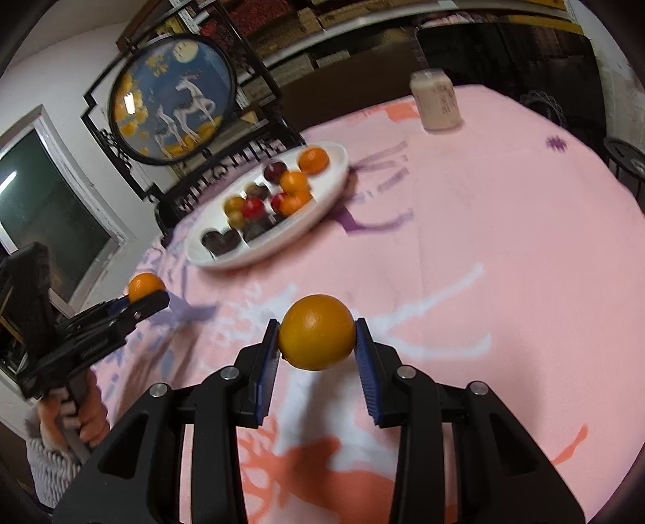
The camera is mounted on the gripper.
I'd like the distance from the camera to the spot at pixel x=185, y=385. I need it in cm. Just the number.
19.2
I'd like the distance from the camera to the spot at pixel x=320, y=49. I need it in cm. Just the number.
84.1
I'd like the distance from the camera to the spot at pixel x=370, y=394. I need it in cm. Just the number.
7.7
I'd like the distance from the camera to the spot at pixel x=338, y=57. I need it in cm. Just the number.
84.1
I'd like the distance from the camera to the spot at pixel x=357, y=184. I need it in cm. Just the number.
28.5
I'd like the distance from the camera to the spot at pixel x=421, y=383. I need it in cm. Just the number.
6.8
